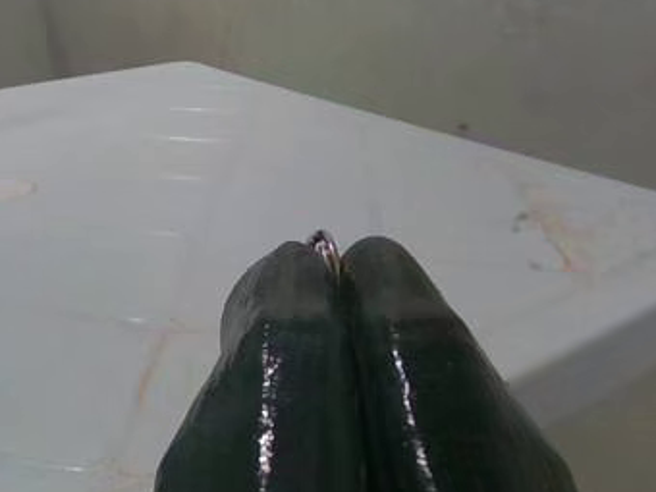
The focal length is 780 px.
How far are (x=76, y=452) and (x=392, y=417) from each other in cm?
24.8

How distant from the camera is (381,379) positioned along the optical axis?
0.228 feet

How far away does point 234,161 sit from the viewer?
64.0cm

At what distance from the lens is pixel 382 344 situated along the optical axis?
73 millimetres

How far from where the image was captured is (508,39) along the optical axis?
905 mm

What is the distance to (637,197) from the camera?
21.59 inches

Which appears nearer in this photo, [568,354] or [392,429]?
[392,429]

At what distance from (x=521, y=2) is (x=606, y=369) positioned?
0.608m

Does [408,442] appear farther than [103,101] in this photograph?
No

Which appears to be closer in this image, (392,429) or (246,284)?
(392,429)

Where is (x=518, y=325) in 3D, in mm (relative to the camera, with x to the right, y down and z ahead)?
(89, 38, 381)

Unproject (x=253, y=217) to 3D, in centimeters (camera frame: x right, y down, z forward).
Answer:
(-5.0, -1.8, 51.4)

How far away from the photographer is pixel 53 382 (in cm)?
32.8

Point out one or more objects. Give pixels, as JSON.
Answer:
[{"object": "small metal key ring", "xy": [321, 242]}]

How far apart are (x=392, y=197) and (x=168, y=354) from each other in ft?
0.801

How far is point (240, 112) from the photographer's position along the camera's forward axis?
0.798 metres

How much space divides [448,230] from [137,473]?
0.272 m

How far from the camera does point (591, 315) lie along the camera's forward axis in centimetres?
39.3
